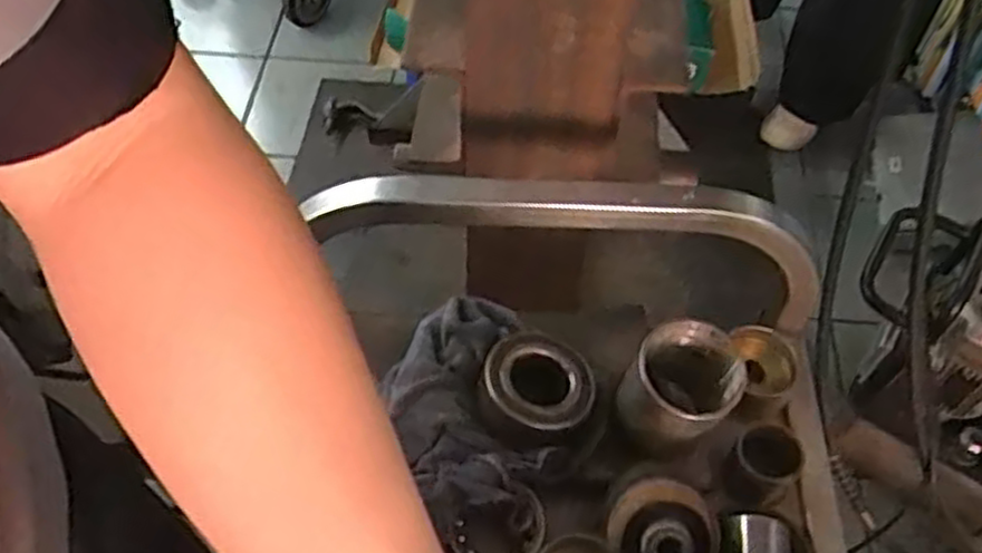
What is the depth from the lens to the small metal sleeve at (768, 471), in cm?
60.6
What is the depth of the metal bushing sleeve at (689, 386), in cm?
56.9
